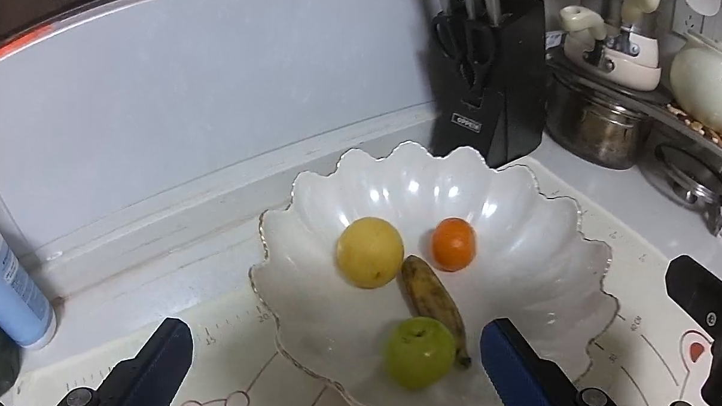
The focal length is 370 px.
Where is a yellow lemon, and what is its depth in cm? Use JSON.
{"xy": [369, 252], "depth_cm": 28.1}
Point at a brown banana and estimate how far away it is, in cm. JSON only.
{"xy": [433, 302], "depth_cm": 26.3}
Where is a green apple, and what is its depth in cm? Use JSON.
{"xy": [420, 352], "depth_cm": 21.7}
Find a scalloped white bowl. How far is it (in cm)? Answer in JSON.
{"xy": [550, 231], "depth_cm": 30.3}
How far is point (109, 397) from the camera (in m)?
0.066
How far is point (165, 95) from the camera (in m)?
0.295
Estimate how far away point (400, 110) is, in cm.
46.5
